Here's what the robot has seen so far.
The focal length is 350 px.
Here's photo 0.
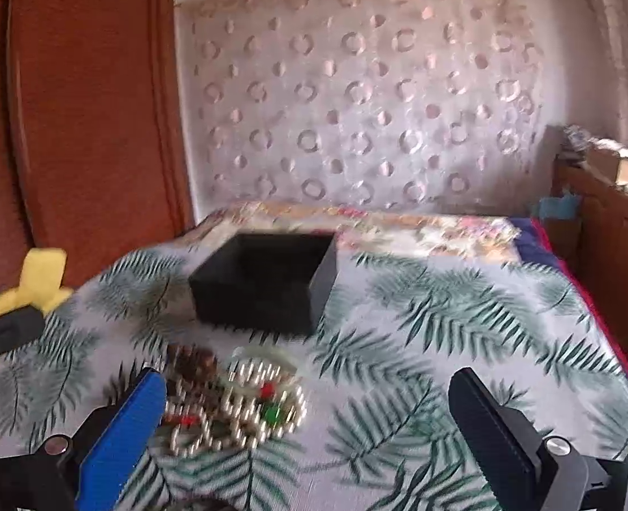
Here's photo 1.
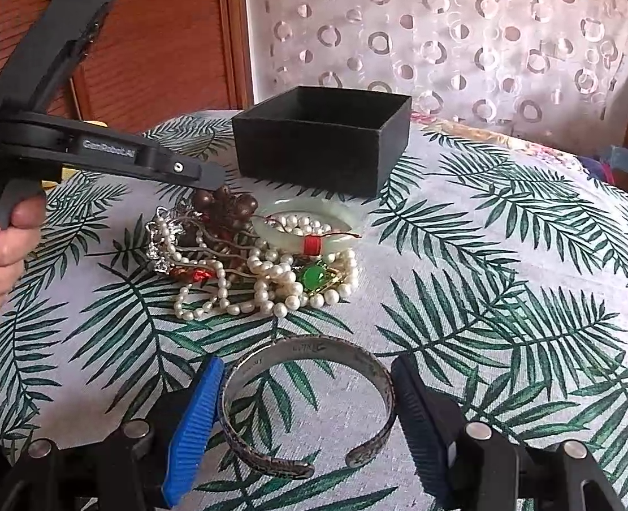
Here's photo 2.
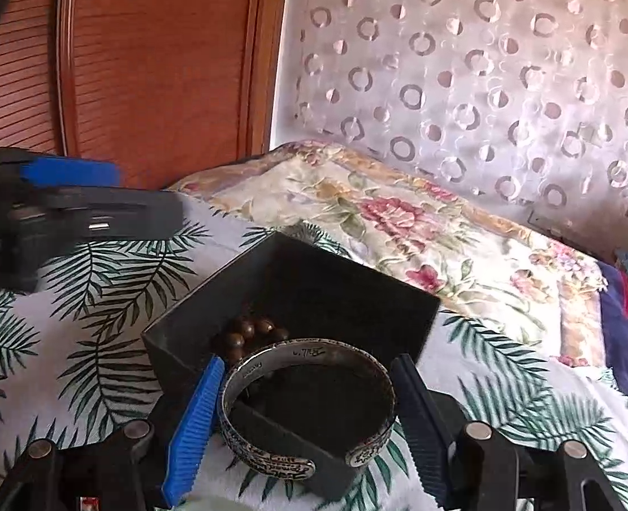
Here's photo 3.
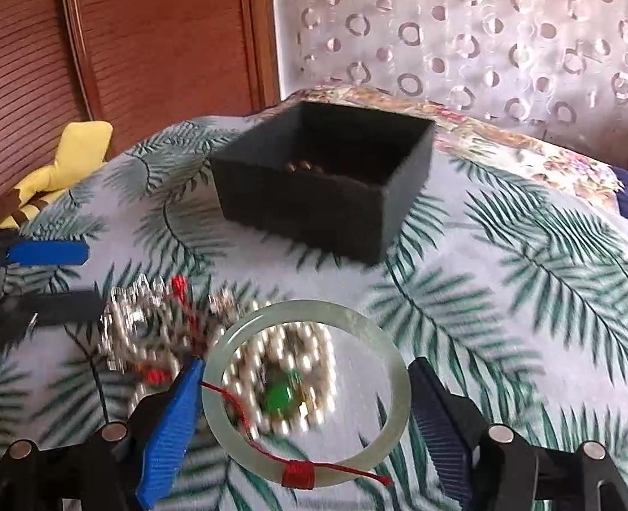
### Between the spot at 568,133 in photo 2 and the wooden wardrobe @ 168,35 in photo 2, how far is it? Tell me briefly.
About 187.7 cm, straight-line.

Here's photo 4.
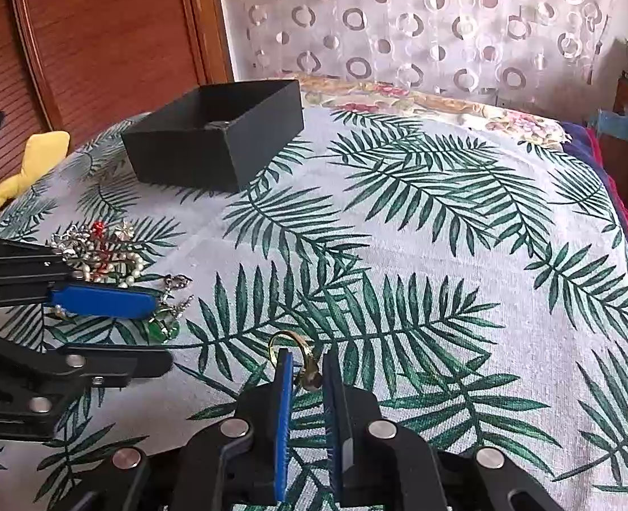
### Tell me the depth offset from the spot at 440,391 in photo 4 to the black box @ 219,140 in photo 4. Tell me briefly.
Close to 10.1 cm.

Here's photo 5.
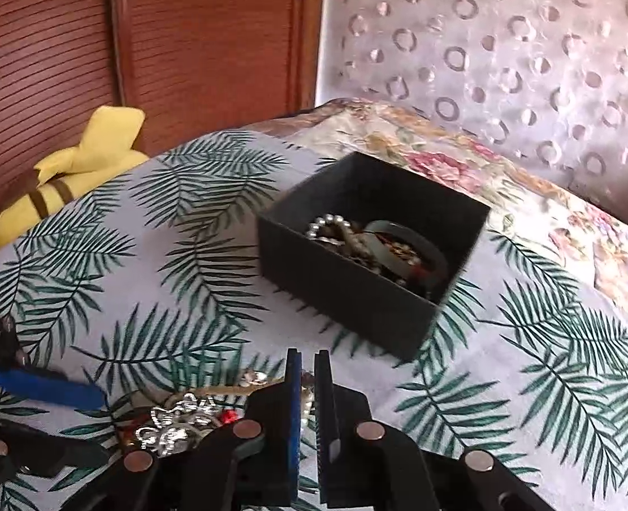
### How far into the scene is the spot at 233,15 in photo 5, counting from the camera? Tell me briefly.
Looks like 89.0 cm.

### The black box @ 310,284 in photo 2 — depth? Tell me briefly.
Roughly 24.8 cm from the viewpoint.

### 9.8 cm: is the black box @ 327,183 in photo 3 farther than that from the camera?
Yes.

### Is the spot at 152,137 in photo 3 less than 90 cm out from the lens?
Yes.

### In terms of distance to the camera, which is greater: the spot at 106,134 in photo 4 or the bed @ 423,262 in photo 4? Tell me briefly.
the spot at 106,134 in photo 4

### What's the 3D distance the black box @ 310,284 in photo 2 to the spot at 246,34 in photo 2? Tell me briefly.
I'd say 117.4 cm.

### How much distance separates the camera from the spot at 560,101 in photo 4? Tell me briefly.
The spot at 560,101 in photo 4 sits about 151.0 cm away.

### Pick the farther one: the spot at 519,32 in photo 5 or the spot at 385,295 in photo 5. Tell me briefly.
The spot at 519,32 in photo 5, by depth.

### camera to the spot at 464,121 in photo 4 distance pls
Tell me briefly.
About 106.9 cm from the camera.

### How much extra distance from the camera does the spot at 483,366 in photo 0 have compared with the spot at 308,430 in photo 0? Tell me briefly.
4.0 cm, approximately.

